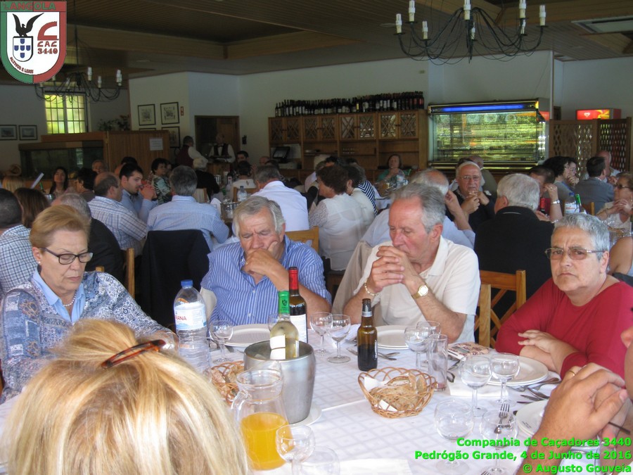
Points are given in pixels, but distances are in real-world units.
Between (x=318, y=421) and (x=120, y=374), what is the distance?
1.00m

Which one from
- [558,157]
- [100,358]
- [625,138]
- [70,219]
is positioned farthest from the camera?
[625,138]

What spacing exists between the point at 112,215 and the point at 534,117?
26.3ft

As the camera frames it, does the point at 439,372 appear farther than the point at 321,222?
No

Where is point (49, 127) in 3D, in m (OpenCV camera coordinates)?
(-7.44, -3.08, 16.45)

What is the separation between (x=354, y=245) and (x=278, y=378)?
13.2 feet

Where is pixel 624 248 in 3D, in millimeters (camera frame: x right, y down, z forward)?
(1647, 56, 3152)

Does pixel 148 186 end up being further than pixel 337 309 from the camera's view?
Yes

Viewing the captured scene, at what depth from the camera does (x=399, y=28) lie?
5.64 m

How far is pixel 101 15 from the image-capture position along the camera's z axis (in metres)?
8.71

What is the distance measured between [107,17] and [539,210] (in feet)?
22.8

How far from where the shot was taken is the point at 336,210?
17.6 ft

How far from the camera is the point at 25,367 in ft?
6.59

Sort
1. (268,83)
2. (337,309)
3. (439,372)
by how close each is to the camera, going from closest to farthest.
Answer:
(439,372), (337,309), (268,83)

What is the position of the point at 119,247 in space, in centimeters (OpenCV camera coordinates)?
(-159, 8, 477)

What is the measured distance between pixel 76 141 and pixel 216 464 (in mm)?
11955

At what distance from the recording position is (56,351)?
84 centimetres

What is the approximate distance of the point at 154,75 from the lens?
13.4m

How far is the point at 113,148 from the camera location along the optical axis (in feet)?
37.2

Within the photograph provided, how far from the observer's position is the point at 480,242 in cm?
353

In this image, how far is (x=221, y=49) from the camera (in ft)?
37.6

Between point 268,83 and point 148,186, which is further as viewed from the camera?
point 268,83

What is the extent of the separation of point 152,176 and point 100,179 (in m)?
2.35
